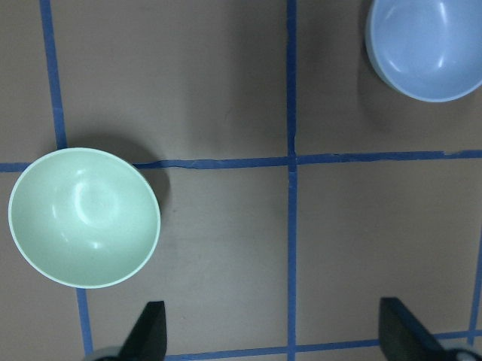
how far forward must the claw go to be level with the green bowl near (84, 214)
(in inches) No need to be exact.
8
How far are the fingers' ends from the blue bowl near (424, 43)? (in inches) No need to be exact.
13
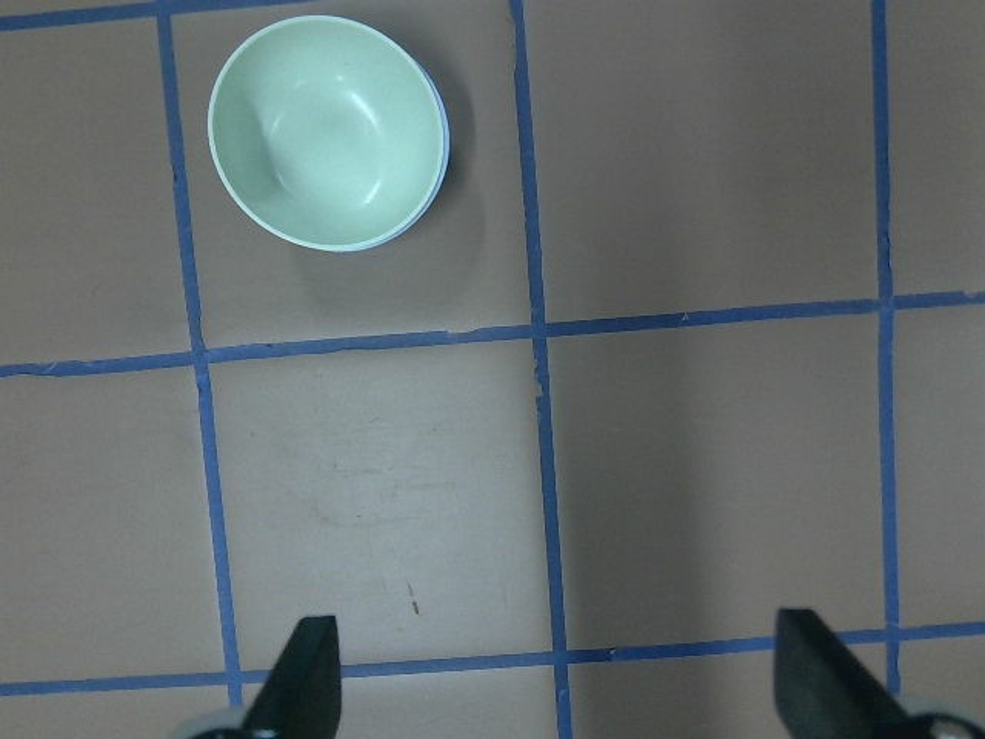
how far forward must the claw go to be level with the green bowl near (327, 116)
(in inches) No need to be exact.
13
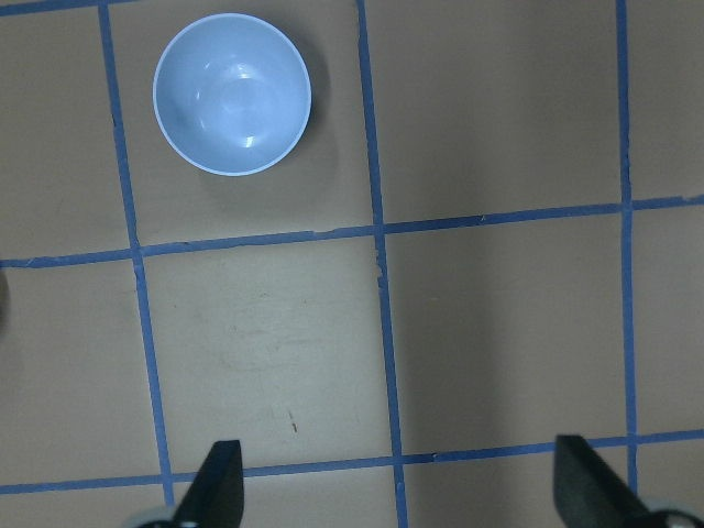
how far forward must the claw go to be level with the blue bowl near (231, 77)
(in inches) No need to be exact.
13
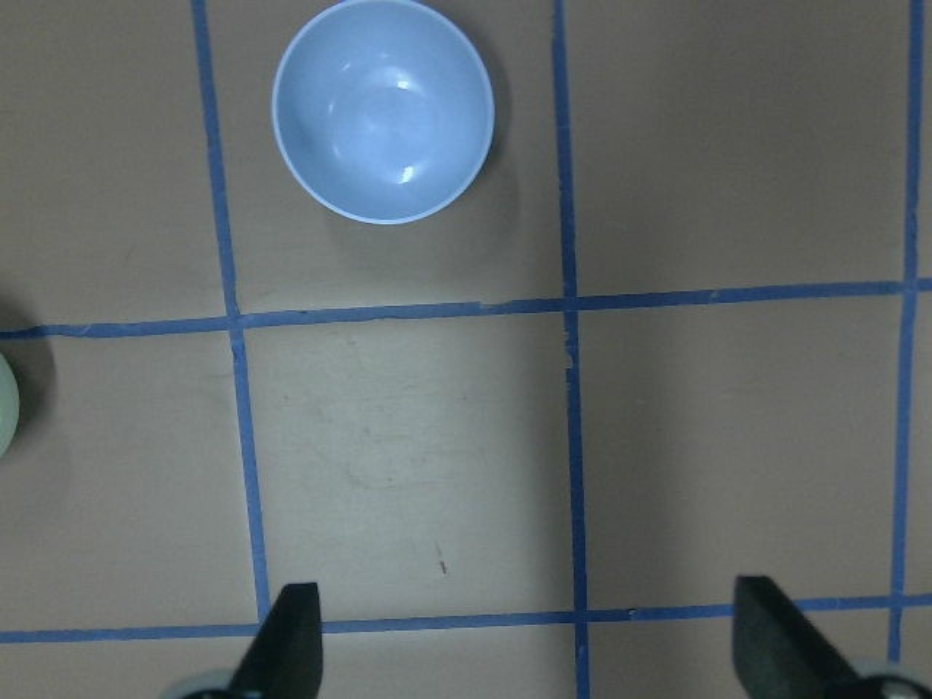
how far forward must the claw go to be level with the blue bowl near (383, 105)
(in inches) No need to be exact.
12
